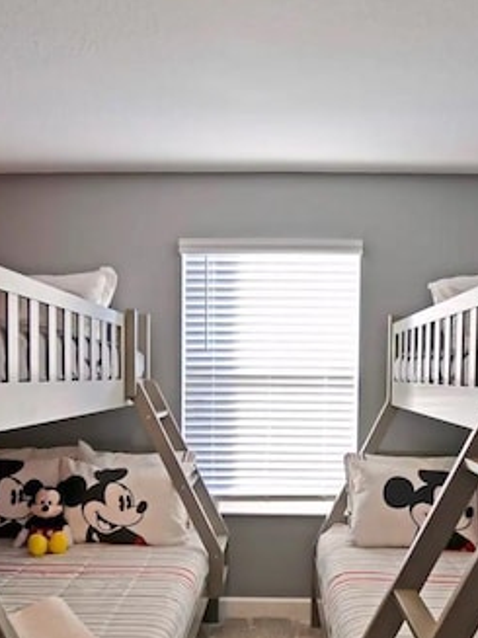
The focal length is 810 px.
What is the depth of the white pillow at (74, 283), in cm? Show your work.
Edge pixels: (32, 275), (109, 306)
Physical size ≈ 36.9 cm
Size in pixels = √((109 − 32)² + (306 − 275)²) = 83 px
Depth = focal length × physical size / size in pixels = 810 × 36.9 / 83 = 360.1 cm
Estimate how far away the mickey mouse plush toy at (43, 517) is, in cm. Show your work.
Edge pixels: (43, 486), (43, 556)
Physical size ≈ 30.1 cm
Size in pixels = 556 − 486 = 70 px
Depth = focal length × physical size / size in pixels = 810 × 30.1 / 70 = 348.3 cm
